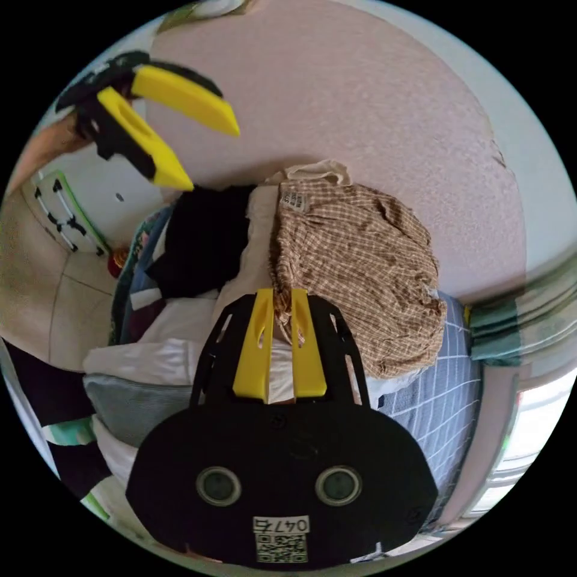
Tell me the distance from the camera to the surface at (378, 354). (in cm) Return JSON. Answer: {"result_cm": 28.2}
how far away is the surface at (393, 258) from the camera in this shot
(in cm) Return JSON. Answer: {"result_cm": 30.1}
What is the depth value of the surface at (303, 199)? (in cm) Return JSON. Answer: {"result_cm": 28.5}
